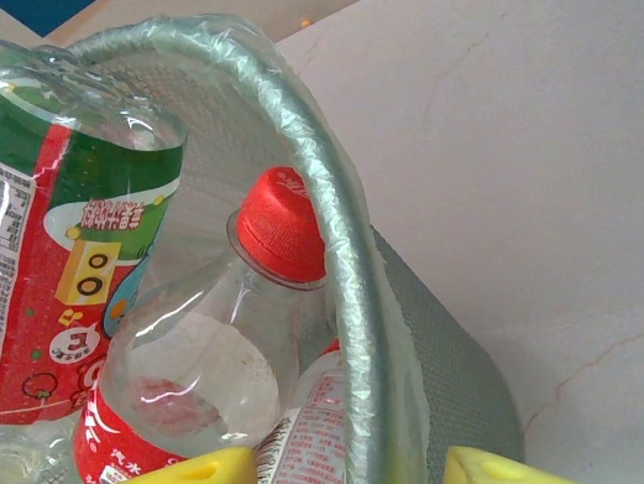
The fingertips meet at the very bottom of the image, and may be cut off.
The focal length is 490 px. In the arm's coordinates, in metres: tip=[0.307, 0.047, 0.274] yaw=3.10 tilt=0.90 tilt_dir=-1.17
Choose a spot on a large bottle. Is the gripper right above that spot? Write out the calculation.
Large bottle: at (51, 223)
Going straight down, the gripper lands at: (538, 462)
Error right in the image ≈ -0.080 m
Error up in the image ≈ 0.062 m
Image right, in the arm's axes = (cos(yaw), sin(yaw)) = (cos(3.10), sin(3.10)) = (-0.999, 0.042)
Image up, in the arm's axes = (-sin(yaw), cos(yaw)) = (-0.042, -0.999)
Move = error right × image right + error up × image up = -0.080 × (-0.999, 0.042) + 0.062 × (-0.042, -0.999) = (0.077, -0.065) m
New position = tip + move = (0.307, 0.047) + (0.077, -0.065) = (0.384, -0.018) m
Length of the move = √(0.077² + (-0.065)²) = 0.101 m
Lined up (within 0.02 m)? 0.101 ≥ 0.02, so no
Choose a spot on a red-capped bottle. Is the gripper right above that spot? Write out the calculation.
Red-capped bottle: at (216, 359)
Going straight down, the gripper lands at: (538, 462)
Error right in the image ≈ -0.056 m
Error up in the image ≈ 0.031 m
Image right, in the arm's axes = (cos(yaw), sin(yaw)) = (cos(3.10), sin(3.10)) = (-0.999, 0.042)
Image up, in the arm's axes = (-sin(yaw), cos(yaw)) = (-0.042, -0.999)
Move = error right × image right + error up × image up = -0.056 × (-0.999, 0.042) + 0.031 × (-0.042, -0.999) = (0.055, -0.033) m
New position = tip + move = (0.307, 0.047) + (0.055, -0.033) = (0.362, 0.014) m
Length of the move = √(0.055² + (-0.033)²) = 0.064 m
Lined up (within 0.02 m)? 0.064 ≥ 0.02, so no
